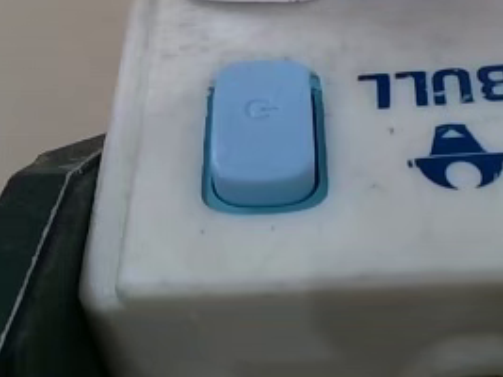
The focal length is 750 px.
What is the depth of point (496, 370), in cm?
7.3
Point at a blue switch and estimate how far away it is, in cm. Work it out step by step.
Location: (257, 132)
Endpoints: (206, 135), (323, 135)
Span in pixels = 323 − 206 = 117 px
Real span ≈ 1.2 cm
Distance = focal length × real span ÷ span in pixels = 750 × 1.2 ÷ 117 = 7.7 cm
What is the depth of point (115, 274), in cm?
6.8
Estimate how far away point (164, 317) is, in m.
0.07
